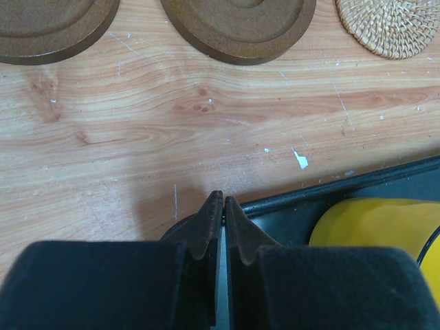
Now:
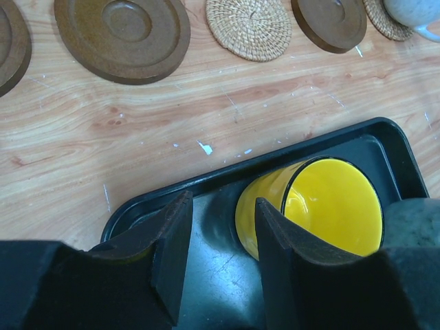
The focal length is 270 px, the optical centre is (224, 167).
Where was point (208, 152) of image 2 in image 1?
[303, 166]
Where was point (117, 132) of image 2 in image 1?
[201, 121]
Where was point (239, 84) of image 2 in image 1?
[357, 84]
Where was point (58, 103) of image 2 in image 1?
[139, 72]
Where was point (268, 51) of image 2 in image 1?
[404, 46]
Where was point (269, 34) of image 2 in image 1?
[410, 22]
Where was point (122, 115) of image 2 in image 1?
[210, 101]
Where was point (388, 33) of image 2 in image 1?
out of view
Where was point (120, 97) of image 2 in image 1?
[213, 77]
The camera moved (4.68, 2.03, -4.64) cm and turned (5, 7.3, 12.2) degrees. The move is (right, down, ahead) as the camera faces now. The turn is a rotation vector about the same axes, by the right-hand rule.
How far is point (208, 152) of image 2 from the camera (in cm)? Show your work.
In image 1: (303, 166)
Lens distortion: small
With the camera's turn undone = (303, 166) rotated by (-5, -7.3, -12.2) degrees = (268, 177)
Shift in x = 268 - 208 = 60 px
Pixels from centre = 268 - 224 = 44 px
Depth = (focal length × move right - pixels from centre × move ahead) / shift = (270 × 4.68 - 44 × (-4.64)) / 60 = (1263.6 - (-204.16)) / 60 = 1467.76 / 60 = 24.5 cm
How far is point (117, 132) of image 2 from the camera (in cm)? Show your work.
In image 1: (201, 121)
Lens distortion: small
With the camera's turn undone = (201, 121) rotated by (-5, -7.3, -12.2) degrees = (160, 154)
Shift in x = 160 - 117 = 43 px
Pixels from centre = 160 - 224 = -64 px
Depth = (focal length × move right - pixels from centre × move ahead) / shift = (270 × 4.68 - (-64) × (-4.64)) / 43 = (1263.6 - 296.96) / 43 = 966.64 / 43 = 22.5 cm
